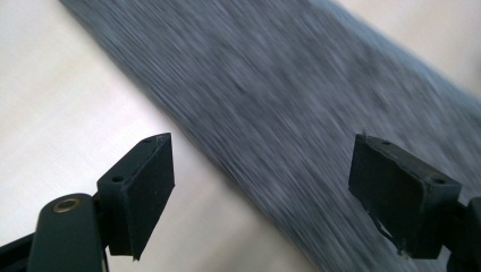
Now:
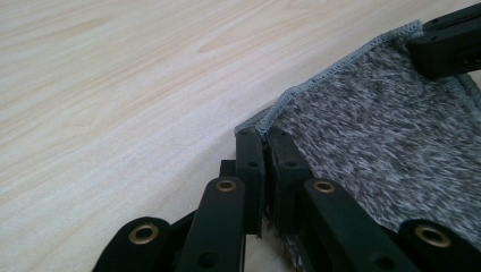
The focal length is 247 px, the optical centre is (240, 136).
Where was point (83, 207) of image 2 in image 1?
out of view
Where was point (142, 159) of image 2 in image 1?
out of view
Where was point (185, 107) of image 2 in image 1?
out of view
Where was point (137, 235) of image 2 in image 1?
on the gripper
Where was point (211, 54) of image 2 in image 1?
out of view
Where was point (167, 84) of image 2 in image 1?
out of view
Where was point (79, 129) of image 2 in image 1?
out of view
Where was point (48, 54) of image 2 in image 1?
out of view
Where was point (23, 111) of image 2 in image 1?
out of view
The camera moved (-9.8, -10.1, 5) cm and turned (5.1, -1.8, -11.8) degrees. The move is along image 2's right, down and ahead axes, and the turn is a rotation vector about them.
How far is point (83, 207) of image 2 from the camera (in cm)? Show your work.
In image 1: out of view, so can't triangulate
Depth ≈ 11.4 cm
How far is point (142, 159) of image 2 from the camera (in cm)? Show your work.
In image 1: out of view, so can't triangulate
Depth ≈ 12.5 cm
